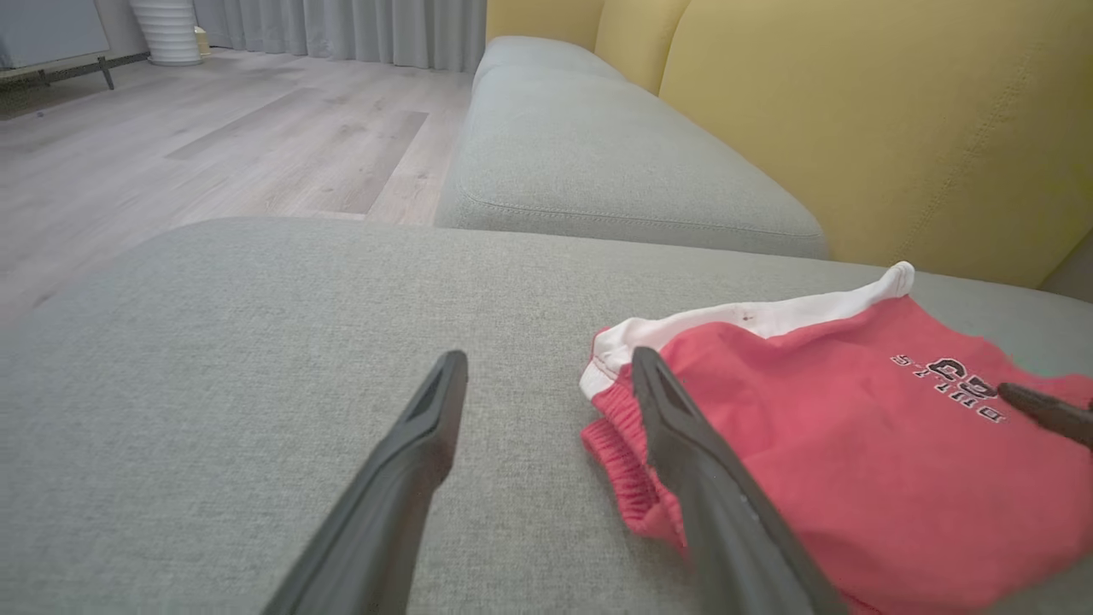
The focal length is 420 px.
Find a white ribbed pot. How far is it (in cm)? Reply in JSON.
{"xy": [157, 26], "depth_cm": 222.4}
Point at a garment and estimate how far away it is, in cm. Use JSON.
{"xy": [775, 360], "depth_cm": 22.0}
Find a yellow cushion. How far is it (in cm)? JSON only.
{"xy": [905, 108], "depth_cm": 53.3}
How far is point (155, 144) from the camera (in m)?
1.373
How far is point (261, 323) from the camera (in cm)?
23.4
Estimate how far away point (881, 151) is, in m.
0.566
